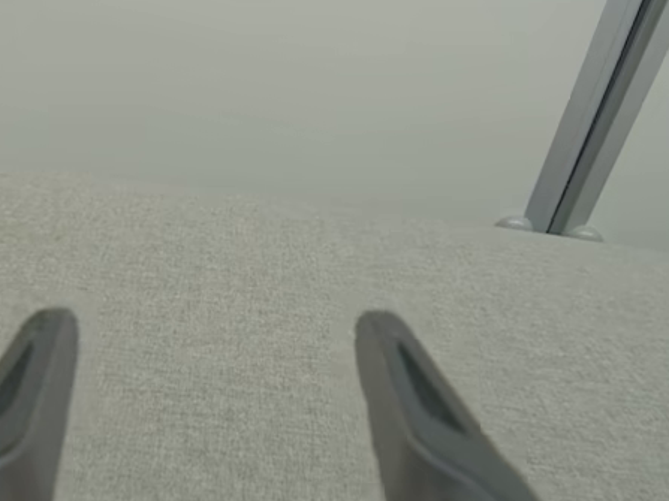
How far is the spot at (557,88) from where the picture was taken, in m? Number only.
0.692
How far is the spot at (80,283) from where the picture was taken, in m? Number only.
0.296
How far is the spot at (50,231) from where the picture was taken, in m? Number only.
0.336
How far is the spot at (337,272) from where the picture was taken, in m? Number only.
0.346
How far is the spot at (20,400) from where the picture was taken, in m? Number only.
0.081
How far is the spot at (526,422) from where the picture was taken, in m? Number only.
0.271
